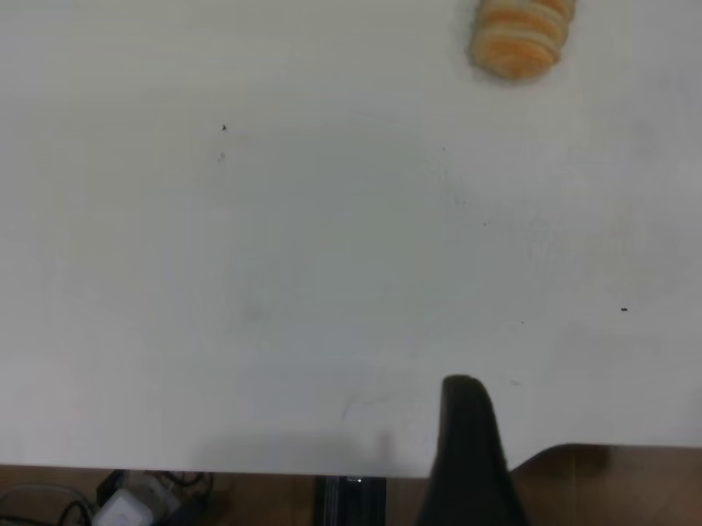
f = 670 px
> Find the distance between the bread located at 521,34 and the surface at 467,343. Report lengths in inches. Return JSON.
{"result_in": 8.4}
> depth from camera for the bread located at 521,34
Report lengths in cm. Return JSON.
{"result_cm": 45.9}
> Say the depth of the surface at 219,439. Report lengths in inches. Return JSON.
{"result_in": 16.7}
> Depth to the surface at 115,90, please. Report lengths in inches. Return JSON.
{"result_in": 18.8}
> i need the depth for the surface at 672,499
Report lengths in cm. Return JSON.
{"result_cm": 122.6}
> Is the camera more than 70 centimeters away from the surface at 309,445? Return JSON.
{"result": false}
